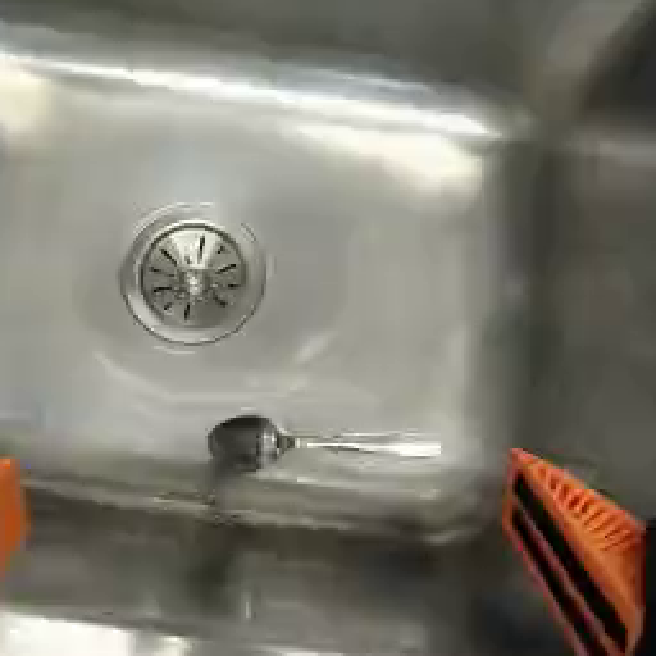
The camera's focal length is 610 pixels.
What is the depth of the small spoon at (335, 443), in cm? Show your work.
Physical span ≈ 16.5 cm
Edges: (208, 443), (436, 443)
Span in the image = 436 − 208 = 228 px
Distance = focal length × physical span / span in the image = 610 × 16.5 / 228 = 44.1 cm
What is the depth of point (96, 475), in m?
0.434
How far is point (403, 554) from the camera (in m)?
0.410
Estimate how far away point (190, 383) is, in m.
0.453
